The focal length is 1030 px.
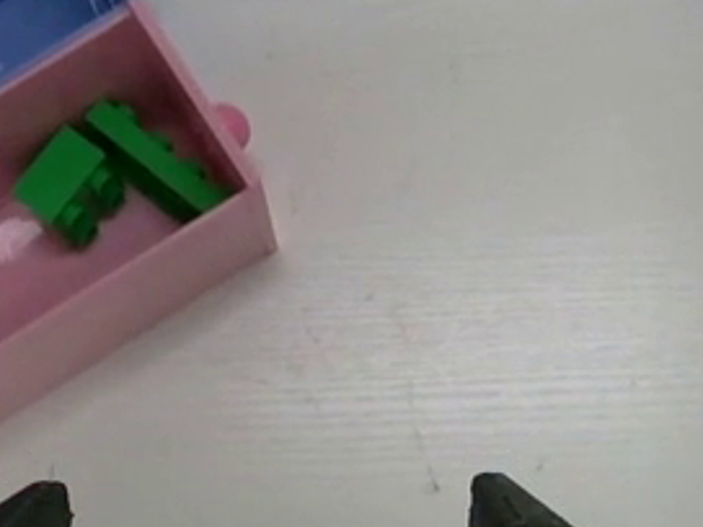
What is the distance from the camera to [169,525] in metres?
0.358

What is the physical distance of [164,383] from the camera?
0.371 m

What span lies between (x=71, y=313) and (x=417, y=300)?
0.128 meters

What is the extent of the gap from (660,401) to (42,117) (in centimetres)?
23.8

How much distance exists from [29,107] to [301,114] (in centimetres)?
10.4

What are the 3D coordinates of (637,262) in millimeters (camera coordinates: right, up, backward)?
(104, 0, -382)

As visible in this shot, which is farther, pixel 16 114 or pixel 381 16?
pixel 381 16

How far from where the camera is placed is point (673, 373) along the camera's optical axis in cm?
37.1

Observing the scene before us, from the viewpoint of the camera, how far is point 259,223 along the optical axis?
34.5cm

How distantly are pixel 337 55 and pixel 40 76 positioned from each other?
0.398 ft

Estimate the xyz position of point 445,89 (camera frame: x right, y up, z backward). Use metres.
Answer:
(0.035, 0.065, -0.399)

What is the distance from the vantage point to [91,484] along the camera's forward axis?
0.362m

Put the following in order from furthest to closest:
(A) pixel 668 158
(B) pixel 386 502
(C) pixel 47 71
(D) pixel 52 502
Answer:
(A) pixel 668 158
(B) pixel 386 502
(C) pixel 47 71
(D) pixel 52 502

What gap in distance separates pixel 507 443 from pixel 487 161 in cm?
10.6

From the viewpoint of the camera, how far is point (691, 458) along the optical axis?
1.192 ft

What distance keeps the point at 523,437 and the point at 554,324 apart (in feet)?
0.142

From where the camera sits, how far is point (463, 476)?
362 millimetres

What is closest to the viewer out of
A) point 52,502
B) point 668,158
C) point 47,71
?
point 52,502

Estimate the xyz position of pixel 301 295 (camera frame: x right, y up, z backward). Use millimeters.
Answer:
(-19, -12, -379)

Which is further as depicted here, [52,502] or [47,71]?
[47,71]

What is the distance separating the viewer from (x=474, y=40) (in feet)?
1.326

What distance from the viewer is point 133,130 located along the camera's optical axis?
35.7cm
